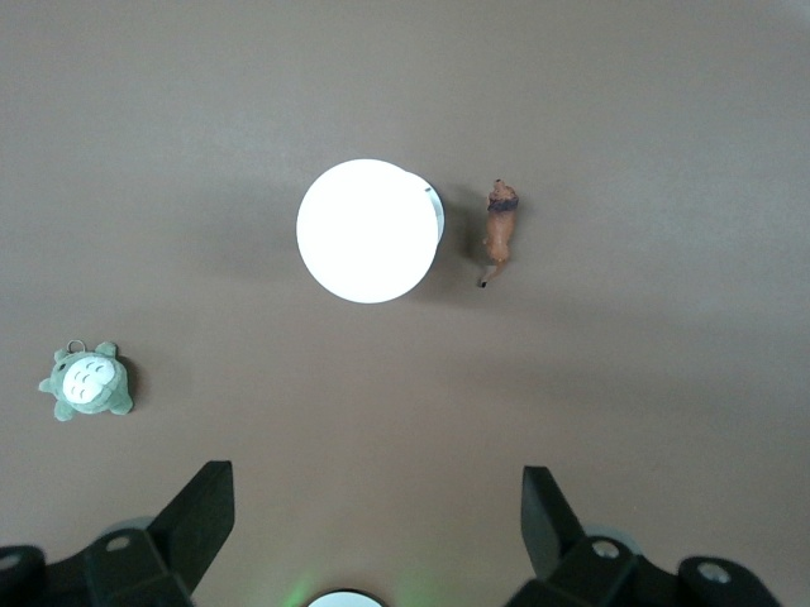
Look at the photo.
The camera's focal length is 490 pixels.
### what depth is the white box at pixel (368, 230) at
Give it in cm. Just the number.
39.6

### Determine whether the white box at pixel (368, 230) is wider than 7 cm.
yes

